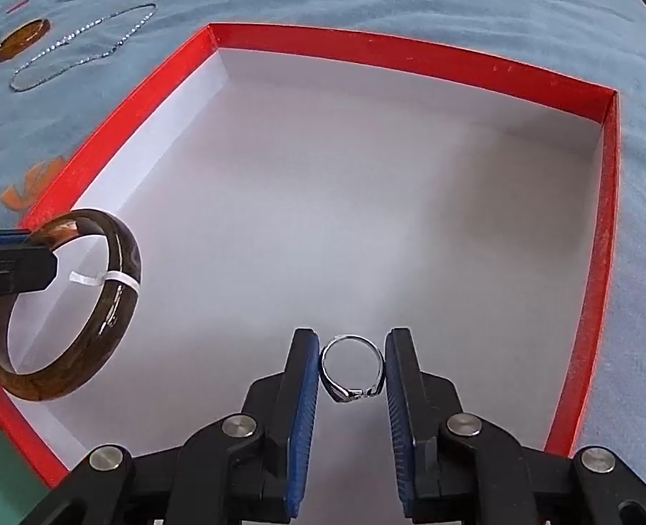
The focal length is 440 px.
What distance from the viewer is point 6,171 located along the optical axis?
0.708 feet

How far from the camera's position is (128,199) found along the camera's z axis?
7.44 inches

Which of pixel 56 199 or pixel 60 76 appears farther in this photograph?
pixel 60 76

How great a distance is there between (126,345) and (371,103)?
149 millimetres

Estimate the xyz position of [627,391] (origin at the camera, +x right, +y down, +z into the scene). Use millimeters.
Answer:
(95, 43, 110)

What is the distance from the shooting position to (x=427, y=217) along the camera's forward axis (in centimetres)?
15.8

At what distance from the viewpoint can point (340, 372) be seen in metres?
0.121

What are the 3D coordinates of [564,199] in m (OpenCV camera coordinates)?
(0.091, -0.023, 0.146)

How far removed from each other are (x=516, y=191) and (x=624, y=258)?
0.051m

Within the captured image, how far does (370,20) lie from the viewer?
0.260 m

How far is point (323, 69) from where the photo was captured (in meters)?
0.206

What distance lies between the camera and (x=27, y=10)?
44.4cm

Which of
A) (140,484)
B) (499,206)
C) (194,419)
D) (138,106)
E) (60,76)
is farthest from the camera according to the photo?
(60,76)

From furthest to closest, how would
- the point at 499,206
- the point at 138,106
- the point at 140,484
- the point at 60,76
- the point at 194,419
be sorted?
the point at 60,76 → the point at 138,106 → the point at 499,206 → the point at 194,419 → the point at 140,484

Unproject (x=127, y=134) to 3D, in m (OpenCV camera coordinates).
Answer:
(-0.097, -0.061, 0.193)

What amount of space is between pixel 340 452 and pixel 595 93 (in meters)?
0.168

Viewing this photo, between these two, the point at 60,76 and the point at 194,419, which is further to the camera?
the point at 60,76

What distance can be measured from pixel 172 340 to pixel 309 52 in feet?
0.511

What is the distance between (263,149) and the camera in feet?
0.624

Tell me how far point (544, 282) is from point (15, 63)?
1.566 feet

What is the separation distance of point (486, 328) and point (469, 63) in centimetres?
11.5

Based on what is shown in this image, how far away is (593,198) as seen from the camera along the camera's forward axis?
14.3 cm

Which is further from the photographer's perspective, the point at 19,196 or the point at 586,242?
the point at 19,196
